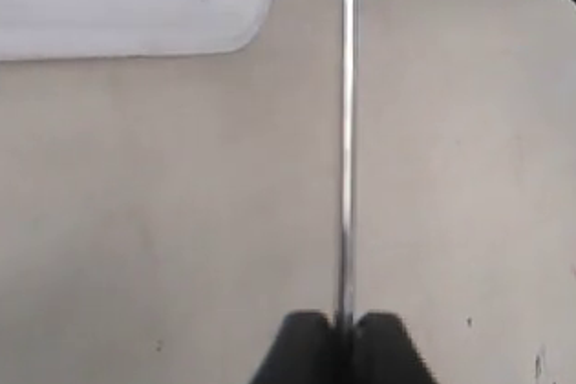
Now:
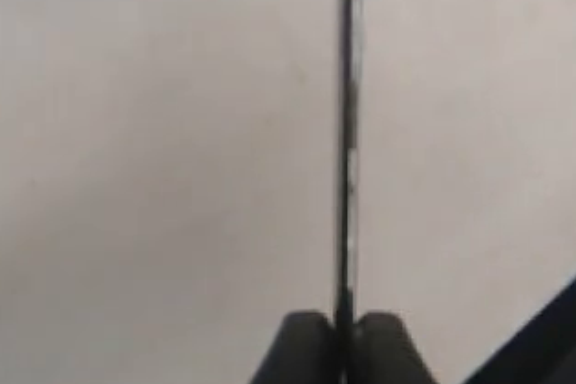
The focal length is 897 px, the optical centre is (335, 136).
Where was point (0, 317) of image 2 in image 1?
out of view
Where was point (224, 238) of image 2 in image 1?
out of view
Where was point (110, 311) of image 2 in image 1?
out of view
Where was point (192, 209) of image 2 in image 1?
out of view
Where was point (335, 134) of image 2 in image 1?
out of view
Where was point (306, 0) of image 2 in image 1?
out of view
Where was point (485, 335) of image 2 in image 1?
out of view
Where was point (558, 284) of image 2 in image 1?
out of view
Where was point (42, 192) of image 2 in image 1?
out of view
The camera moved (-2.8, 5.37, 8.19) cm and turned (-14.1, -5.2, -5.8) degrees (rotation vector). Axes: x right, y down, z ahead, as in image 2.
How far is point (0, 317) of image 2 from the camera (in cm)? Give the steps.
In image 1: out of view, so can't triangulate
Depth by eye ≈ 15.6 cm
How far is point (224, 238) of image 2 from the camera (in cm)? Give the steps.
In image 1: out of view, so can't triangulate
Depth by eye ≈ 19.6 cm
